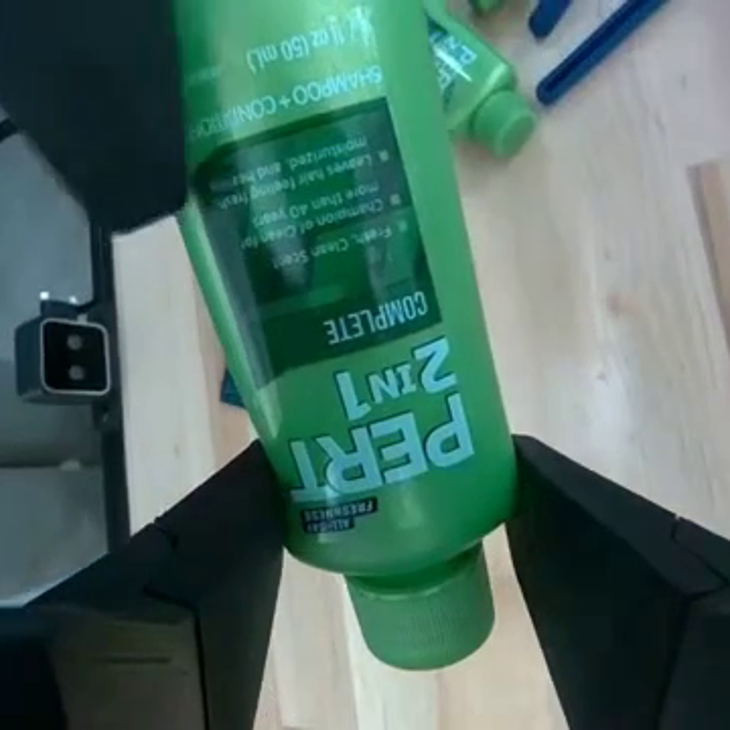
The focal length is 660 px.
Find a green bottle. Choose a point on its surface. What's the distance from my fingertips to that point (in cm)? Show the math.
Where the fingertips would meet: at (407, 475), depth ≈ 10.9 cm
Green bottle: at (321, 215), depth ≈ 7.9 cm
Forward = object depth - fingertip depth = 7.9 - 10.9 = -3.0 cm
Right of the fingertips ≈ -1.3 cm
Down from the fingertips ≈ -3.6 cm
Distance = sqrt(forward^2 + right^2 + down^2) = sqrt((-3.0)^2 + (-1.3)^2 + (-3.6)^2) = 4.9 cm
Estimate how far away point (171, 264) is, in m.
0.391
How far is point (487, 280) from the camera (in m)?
0.289
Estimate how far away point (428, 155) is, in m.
0.083
